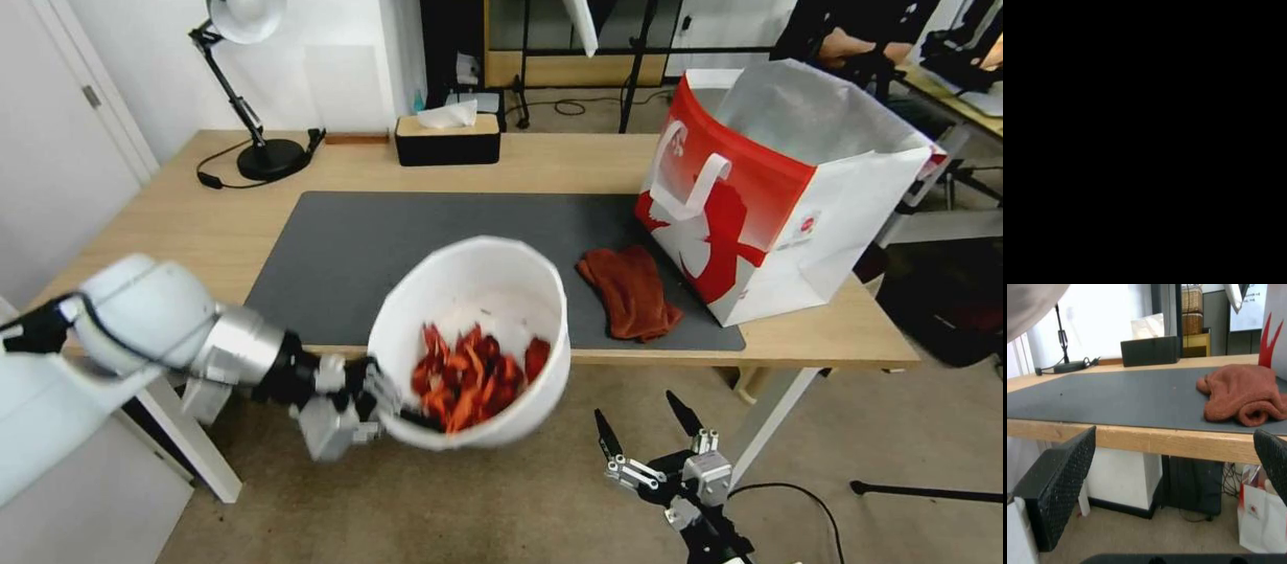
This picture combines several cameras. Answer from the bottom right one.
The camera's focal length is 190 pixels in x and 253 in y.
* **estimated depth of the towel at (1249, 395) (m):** 0.218
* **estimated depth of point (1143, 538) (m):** 1.082
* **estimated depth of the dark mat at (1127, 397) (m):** 0.396
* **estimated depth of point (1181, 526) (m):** 1.091
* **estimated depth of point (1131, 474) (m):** 1.157
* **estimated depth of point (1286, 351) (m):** 0.323
